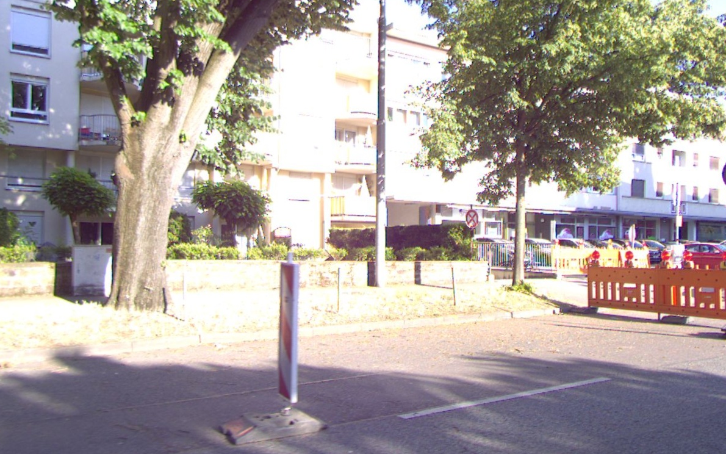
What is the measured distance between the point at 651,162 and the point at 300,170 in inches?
1265

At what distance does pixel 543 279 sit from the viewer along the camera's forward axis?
19529 millimetres

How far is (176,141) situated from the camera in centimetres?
1035

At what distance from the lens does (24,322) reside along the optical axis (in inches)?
359

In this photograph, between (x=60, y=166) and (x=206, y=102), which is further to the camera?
(x=60, y=166)

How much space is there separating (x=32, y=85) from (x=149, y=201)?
20.0 m

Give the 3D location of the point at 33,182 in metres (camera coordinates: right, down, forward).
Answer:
(-13.96, -1.81, 24.88)

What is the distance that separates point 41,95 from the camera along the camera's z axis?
27.0 m

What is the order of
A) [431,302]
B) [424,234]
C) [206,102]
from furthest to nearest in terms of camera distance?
[424,234] → [431,302] → [206,102]

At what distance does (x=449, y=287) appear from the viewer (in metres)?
15.3

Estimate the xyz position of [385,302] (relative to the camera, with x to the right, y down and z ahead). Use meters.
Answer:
(0.46, 1.53, 12.68)

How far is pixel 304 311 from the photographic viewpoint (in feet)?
15.2

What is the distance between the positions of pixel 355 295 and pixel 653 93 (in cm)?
777

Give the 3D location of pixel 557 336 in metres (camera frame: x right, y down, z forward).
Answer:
(3.20, 1.74, 10.05)

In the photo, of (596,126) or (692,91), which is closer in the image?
(692,91)

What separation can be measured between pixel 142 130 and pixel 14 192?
1762 cm

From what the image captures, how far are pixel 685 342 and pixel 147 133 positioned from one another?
910 cm

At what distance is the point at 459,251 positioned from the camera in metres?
20.3

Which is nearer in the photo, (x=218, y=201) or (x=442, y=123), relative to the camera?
(x=442, y=123)

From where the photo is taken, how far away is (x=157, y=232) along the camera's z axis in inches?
406

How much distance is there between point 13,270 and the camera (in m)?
11.8

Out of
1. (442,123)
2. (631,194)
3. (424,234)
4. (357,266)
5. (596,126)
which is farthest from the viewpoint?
(631,194)

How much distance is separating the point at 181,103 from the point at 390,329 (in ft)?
17.2
